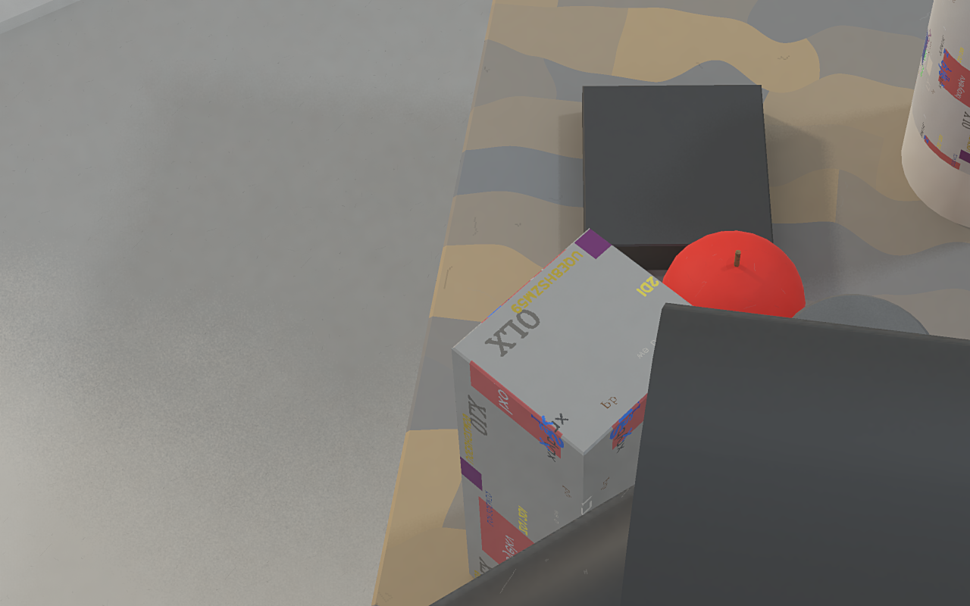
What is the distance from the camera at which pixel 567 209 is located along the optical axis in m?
1.066

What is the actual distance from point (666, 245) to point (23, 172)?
1.112 metres

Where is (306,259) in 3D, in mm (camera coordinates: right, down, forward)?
(-163, -40, 1936)

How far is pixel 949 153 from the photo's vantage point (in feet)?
3.344

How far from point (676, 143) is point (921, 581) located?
2.186 ft

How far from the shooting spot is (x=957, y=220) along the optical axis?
1.052m

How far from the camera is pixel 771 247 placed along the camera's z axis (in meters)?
0.980

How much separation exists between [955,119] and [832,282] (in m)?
0.100

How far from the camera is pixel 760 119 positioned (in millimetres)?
1067

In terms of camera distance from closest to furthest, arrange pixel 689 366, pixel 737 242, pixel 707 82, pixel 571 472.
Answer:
1. pixel 689 366
2. pixel 571 472
3. pixel 737 242
4. pixel 707 82

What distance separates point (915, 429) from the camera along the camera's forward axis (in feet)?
1.367

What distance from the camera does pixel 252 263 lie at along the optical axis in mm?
1935

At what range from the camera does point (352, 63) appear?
6.775 feet

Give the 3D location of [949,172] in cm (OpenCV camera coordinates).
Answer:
(22.6, -6.4, 102.9)

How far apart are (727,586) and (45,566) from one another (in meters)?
1.427

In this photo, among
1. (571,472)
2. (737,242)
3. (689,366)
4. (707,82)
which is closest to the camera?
(689,366)

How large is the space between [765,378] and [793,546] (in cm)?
3.5

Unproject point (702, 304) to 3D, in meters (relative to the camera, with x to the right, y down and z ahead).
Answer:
(0.099, 0.001, 0.965)

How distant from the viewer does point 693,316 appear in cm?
44.3

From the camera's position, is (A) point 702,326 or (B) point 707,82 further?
(B) point 707,82

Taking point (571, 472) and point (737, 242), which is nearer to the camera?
point (571, 472)

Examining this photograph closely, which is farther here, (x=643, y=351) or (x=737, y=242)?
(x=737, y=242)

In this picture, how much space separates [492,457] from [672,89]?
31.0cm
